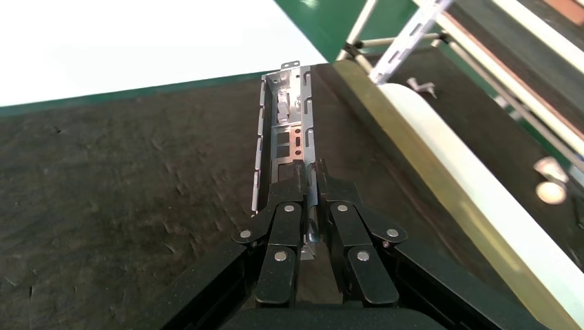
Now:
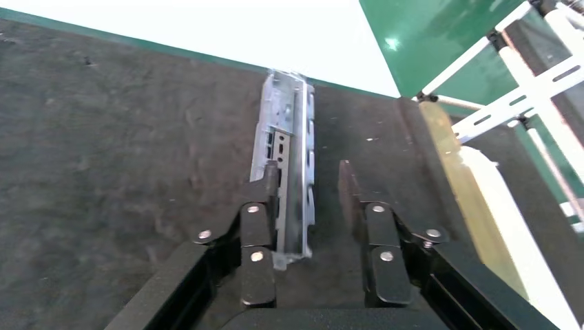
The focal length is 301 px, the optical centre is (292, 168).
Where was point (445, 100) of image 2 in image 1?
[368, 42]
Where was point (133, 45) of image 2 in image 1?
[86, 103]
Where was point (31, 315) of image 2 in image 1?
[110, 312]
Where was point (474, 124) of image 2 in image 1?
[389, 61]
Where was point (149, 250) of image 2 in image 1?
[169, 246]
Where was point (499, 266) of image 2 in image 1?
[430, 167]
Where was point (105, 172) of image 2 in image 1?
[113, 206]
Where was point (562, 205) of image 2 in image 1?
[496, 99]
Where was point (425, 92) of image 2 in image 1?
[350, 41]
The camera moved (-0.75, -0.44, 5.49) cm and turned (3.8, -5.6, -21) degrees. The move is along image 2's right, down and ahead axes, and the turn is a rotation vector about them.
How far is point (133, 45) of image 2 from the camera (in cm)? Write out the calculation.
In image 1: (86, 103)
Lens distortion: small
With the camera's turn undone = (86, 103) rotated by (-3.8, 5.6, 21) degrees = (159, 67)
Parallax in x = 159 - 133 = 26 px
Pixels from centre = 159 - 292 = -133 px
Depth = (focal length * move right - pixels from centre * move ahead) / parallax = (301 * (-0.75) - (-133) * 5.49) / 26 = (-225.75 - (-730.17)) / 26 = 504.42 / 26 = 19.4 cm
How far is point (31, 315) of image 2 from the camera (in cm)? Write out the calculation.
In image 1: (110, 312)
Lens distortion: small
With the camera's turn undone = (110, 312) rotated by (-3.8, 5.6, 21) degrees = (103, 259)
Parallax in x = 103 - 31 = 72 px
Pixels from centre = 103 - 292 = -189 px
Depth = (focal length * move right - pixels from centre * move ahead) / parallax = (301 * (-0.75) - (-189) * 5.49) / 72 = (-225.75 - (-1037.61)) / 72 = 811.86 / 72 = 11.3 cm
